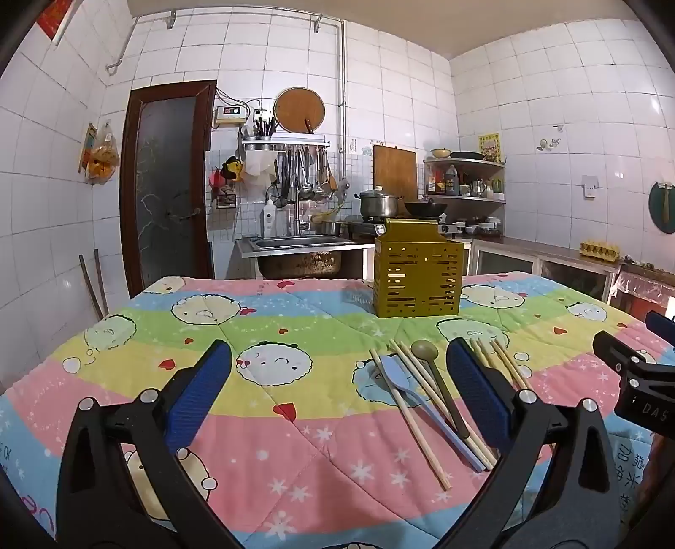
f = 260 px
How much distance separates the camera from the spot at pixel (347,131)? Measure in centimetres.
Roughly 174.1cm
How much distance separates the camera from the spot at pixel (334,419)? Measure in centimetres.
Roughly 20.6cm
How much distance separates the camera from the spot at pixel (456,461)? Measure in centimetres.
Roughly 14.3cm
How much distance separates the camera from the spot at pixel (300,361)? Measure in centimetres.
Roughly 30.0cm
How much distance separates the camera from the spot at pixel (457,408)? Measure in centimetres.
Roughly 20.1cm
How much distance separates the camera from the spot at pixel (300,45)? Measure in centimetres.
Roughly 143.4cm
